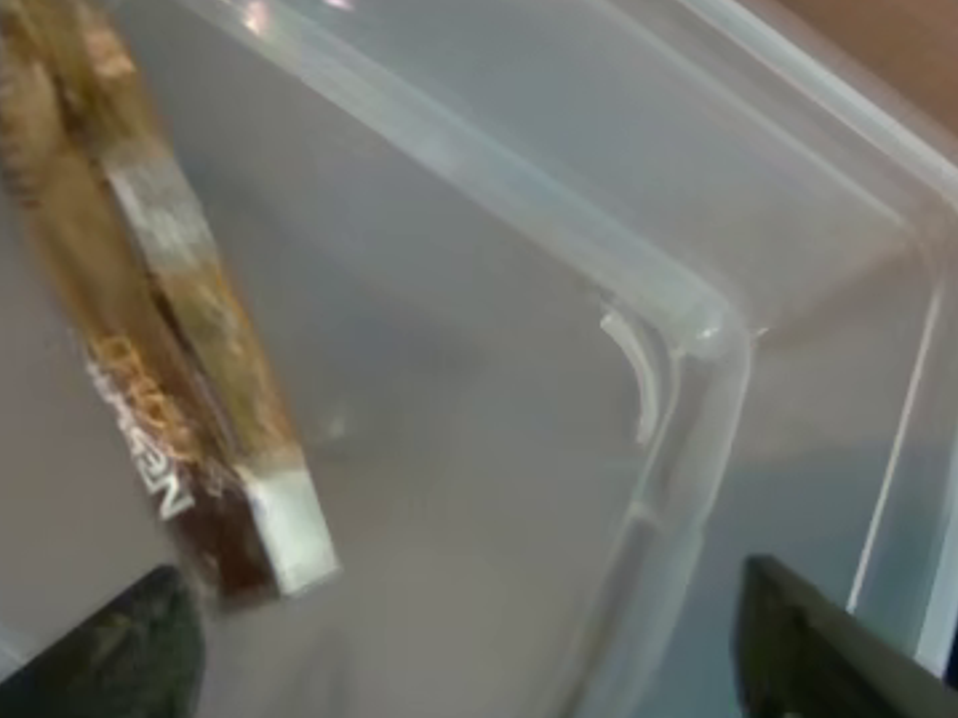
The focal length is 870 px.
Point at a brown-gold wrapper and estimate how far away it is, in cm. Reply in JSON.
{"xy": [118, 233], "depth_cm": 20.5}
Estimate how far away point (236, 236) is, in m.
0.242
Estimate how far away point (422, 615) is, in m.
0.218
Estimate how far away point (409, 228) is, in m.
0.260
